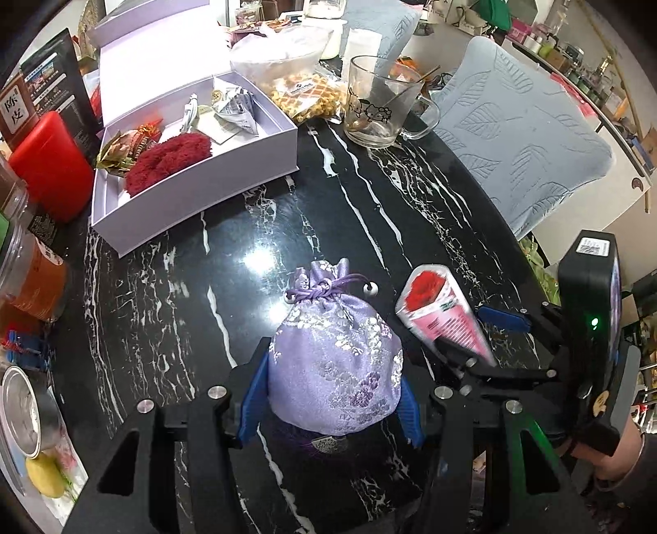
Operator: Please determine how far apart the lilac brocade pouch seen at [334, 361] and the point at [511, 293] are. Measure in inches.
Robot: 10.2 inches
Operator: How far does the lilac brocade pouch seen at [334, 361] lie from the point of view of this shot (inches)?
Robot: 3.5 inches
Operator: From where this photo was taken, how far away is the point at [273, 415] (inches)?
Robot: 6.7 inches
Operator: Give the depth of the point at [389, 387] relative to the camera. Measure in inches.
Robot: 3.4 inches
Operator: Given the point at [160, 278] and the point at [299, 153], return the one farther from the camera.
Robot: the point at [299, 153]
Operator: How do the point at [430, 196] and the point at [453, 376] compare, which is closer to the camera?
Robot: the point at [453, 376]
Operator: Please report the distance between the lens and the point at [511, 293]. Measure in inches.
Robot: 9.3 inches
